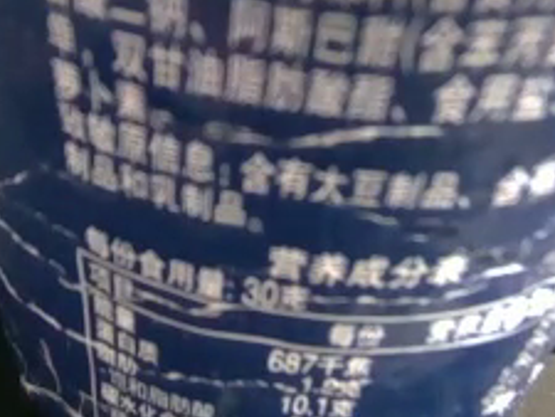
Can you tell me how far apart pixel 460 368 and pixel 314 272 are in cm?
1.6

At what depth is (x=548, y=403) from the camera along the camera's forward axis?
8.0 cm

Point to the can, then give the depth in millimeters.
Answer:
(363, 62), 37 millimeters

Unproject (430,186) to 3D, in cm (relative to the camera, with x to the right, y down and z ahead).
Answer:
(0.8, -0.1, 4.4)

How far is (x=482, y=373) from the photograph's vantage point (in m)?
0.06

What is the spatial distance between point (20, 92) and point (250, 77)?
13mm

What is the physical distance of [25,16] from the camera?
1.52 inches

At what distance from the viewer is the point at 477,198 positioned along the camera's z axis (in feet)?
0.15

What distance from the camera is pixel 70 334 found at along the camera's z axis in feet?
0.19

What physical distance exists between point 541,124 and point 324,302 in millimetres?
17

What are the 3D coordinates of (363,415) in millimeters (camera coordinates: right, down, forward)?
(6, 15, 60)

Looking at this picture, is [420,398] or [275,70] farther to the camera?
[420,398]

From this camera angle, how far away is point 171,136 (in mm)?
41

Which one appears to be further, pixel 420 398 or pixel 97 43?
pixel 420 398

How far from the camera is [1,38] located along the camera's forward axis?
4.0 centimetres

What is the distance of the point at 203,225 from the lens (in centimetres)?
4.6
